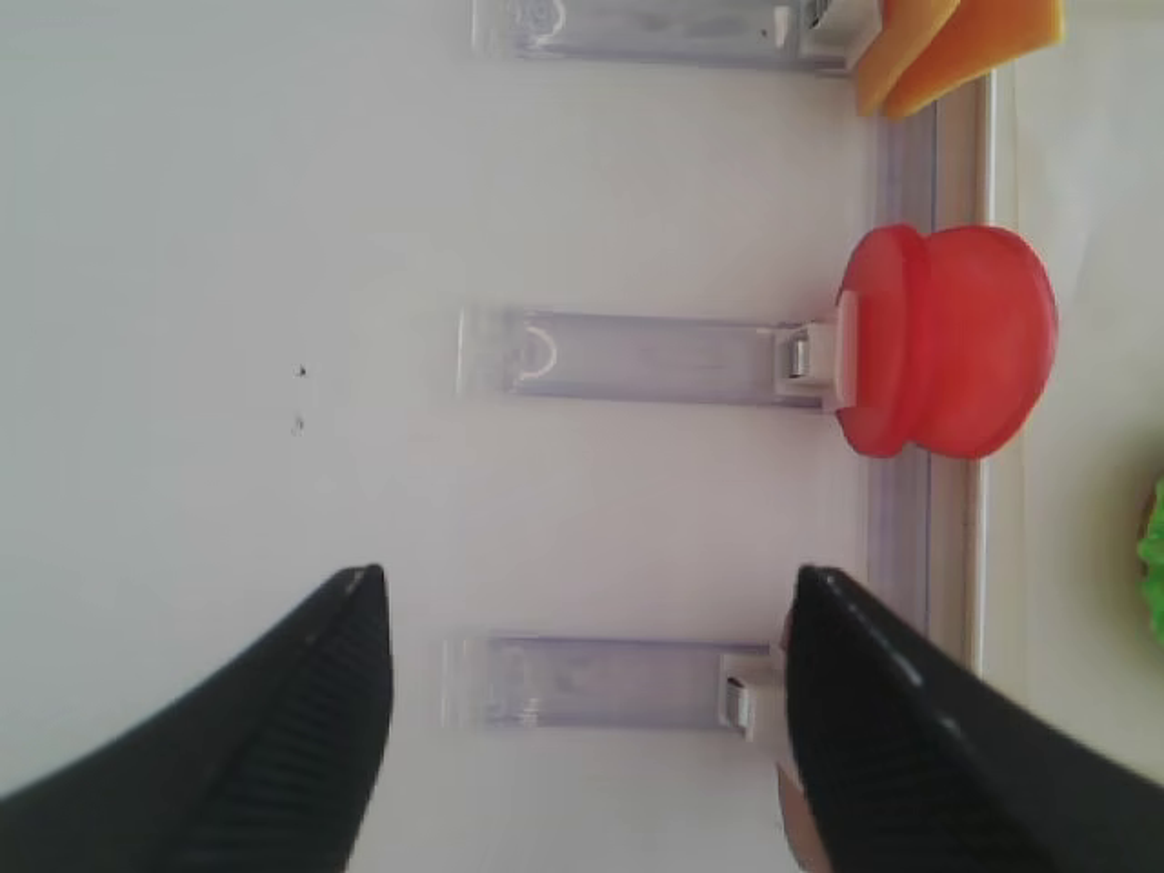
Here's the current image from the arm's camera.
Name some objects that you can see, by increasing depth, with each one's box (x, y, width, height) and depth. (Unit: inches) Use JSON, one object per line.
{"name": "red plastic toy", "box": [838, 226, 221, 232], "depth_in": 11.6}
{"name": "clear plastic strip", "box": [444, 635, 325, 96], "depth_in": 13.7}
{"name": "clear plastic strip", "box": [460, 309, 362, 100], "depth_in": 14.0}

